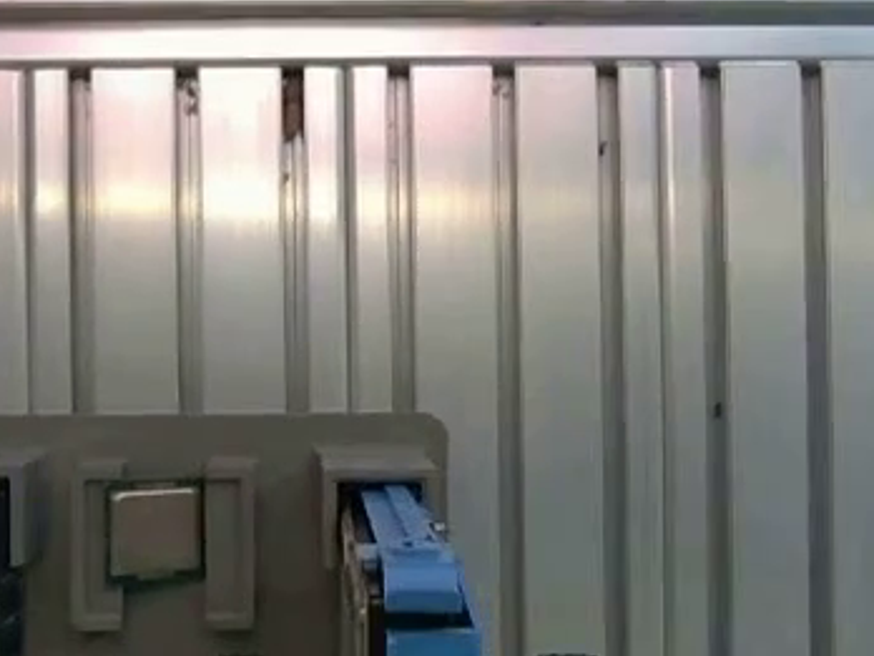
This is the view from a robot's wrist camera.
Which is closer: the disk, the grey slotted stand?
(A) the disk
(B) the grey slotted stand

A

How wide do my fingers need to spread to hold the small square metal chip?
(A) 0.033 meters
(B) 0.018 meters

A

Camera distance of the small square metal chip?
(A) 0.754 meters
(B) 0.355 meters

B

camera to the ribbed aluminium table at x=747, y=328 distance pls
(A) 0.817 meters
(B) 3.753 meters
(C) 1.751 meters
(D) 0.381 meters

D

